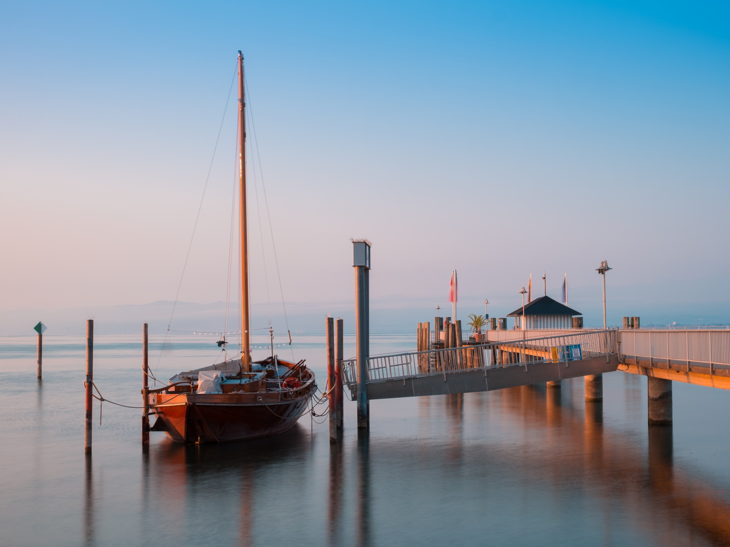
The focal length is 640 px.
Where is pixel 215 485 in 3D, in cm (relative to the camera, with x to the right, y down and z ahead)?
(-381, 540, 1626)

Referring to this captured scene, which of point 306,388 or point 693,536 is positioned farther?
point 306,388

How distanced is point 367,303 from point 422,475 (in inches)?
263

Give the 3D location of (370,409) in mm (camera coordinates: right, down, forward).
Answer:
(263, 6799, 32069)

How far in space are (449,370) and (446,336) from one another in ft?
66.1

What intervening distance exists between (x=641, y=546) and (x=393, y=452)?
9.86 metres

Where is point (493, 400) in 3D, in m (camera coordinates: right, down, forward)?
(6.95, 6.90, 34.85)

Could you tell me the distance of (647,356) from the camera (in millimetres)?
20278

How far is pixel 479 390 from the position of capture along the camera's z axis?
2193 centimetres

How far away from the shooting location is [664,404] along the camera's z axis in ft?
76.1

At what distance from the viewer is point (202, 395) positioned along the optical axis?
1995 cm

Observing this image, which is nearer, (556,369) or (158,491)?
(158,491)

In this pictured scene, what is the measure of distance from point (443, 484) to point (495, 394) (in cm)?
2282

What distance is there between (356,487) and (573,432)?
35.7ft

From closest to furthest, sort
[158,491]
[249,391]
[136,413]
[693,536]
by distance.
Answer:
1. [693,536]
2. [158,491]
3. [249,391]
4. [136,413]

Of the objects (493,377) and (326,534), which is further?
(493,377)

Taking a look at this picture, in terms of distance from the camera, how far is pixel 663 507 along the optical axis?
13.7m

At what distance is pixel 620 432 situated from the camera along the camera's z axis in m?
23.6

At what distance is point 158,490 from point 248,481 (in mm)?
2241

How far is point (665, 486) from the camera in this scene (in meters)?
15.6

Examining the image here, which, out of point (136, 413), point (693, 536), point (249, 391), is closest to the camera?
point (693, 536)

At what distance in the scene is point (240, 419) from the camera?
2099 cm

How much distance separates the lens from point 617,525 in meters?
12.6
